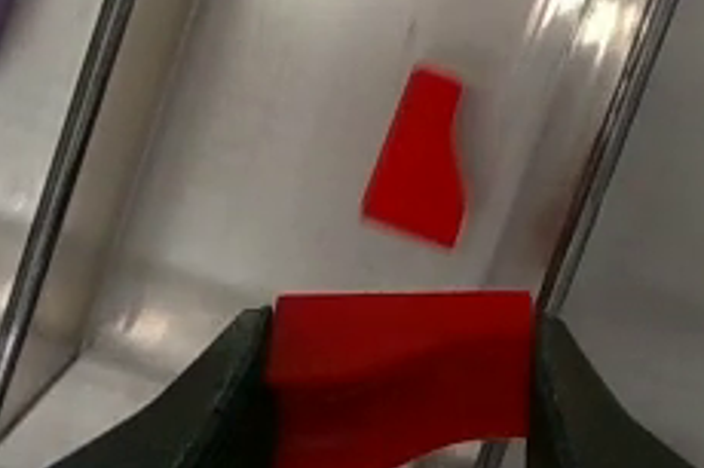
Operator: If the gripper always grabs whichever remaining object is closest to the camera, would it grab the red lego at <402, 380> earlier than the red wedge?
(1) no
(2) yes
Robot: (2) yes
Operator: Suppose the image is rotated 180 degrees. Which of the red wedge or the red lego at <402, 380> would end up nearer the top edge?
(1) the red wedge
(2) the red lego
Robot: (2) the red lego
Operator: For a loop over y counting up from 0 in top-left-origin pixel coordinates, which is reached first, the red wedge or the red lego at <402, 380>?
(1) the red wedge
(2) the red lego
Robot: (1) the red wedge
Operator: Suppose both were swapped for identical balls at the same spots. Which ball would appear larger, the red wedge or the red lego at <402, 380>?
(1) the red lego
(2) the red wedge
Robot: (1) the red lego
